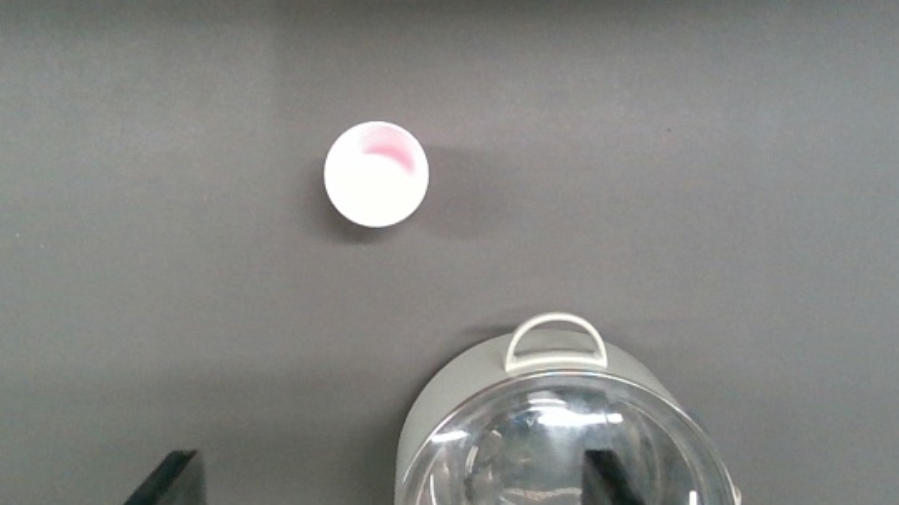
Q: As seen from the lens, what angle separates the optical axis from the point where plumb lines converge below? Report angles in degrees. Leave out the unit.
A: 6
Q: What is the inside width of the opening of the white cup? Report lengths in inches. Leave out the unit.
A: 3
